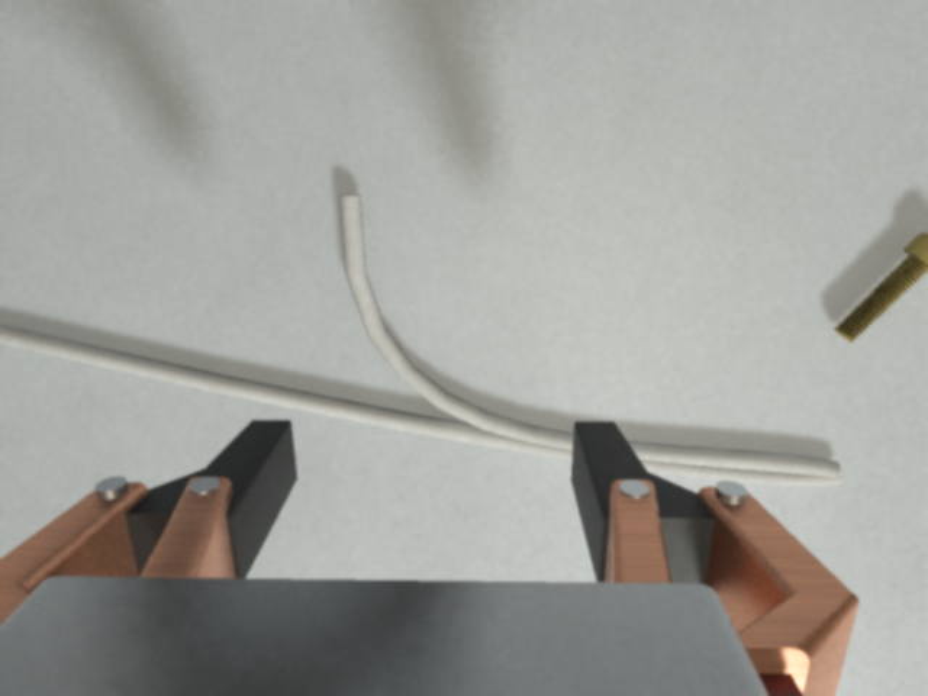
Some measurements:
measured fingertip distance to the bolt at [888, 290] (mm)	117
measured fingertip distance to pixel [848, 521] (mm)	129
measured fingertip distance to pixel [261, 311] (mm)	71
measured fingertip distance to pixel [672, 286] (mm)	77
